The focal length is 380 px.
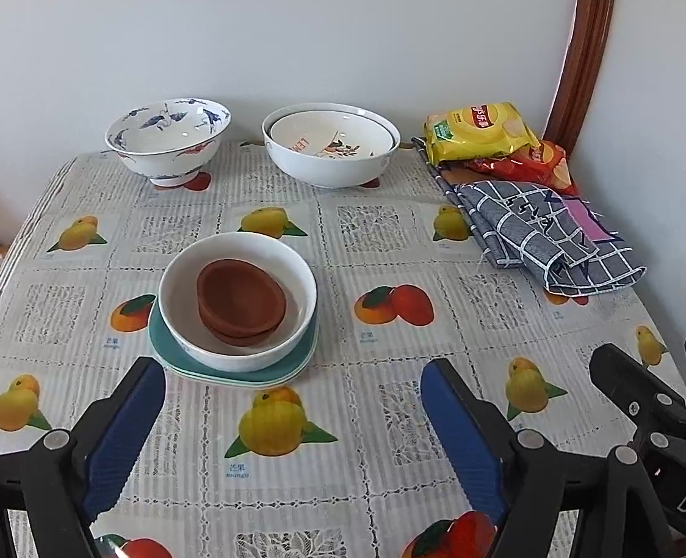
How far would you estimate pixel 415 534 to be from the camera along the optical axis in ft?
0.77

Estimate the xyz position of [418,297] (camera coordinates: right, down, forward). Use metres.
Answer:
(0.080, 0.020, 0.394)

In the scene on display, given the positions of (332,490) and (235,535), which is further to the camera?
(332,490)

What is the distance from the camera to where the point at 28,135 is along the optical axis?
45.9 centimetres

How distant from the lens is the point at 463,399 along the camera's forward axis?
0.320ft

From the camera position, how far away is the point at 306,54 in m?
0.52

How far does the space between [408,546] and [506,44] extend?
758 mm

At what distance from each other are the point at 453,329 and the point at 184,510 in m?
0.30

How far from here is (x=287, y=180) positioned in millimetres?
517

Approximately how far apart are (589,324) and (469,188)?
0.790ft

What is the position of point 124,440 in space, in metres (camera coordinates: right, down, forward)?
(-0.054, 0.042, 0.078)

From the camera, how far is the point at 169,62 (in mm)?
469

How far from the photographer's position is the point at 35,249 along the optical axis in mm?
360

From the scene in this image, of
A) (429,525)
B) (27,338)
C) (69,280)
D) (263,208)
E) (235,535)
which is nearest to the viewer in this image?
(235,535)

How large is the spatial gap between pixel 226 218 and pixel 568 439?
45.1 centimetres

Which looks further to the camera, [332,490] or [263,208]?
[263,208]

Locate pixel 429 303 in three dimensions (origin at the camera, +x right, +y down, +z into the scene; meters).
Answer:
(0.092, 0.026, 0.390)

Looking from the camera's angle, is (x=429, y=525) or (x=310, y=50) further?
(x=310, y=50)

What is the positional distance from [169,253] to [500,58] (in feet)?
2.16

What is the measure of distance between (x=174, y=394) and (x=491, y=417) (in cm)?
27.5

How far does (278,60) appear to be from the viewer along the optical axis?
0.51 meters

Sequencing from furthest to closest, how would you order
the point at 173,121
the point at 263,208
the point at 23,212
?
the point at 23,212 → the point at 173,121 → the point at 263,208

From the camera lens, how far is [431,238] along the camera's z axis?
466 mm
